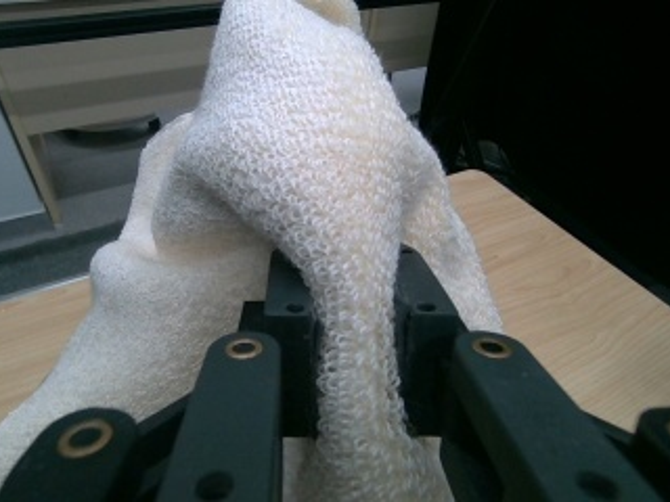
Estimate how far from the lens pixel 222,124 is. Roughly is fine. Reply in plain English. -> Estimated at 9 cm.
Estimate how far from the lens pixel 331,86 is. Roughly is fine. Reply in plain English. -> Estimated at 9 cm.
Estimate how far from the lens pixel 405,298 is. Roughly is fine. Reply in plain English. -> Estimated at 9 cm.
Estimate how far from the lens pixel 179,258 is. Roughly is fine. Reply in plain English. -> Estimated at 12 cm.
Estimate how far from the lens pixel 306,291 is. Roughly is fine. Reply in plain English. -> Estimated at 9 cm.
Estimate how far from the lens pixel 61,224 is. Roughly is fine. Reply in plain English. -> Estimated at 143 cm.
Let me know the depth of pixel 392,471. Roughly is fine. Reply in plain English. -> The camera is 8 cm from pixel 392,471.
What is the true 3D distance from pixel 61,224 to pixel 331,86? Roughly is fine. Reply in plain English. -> Just about 162 cm.
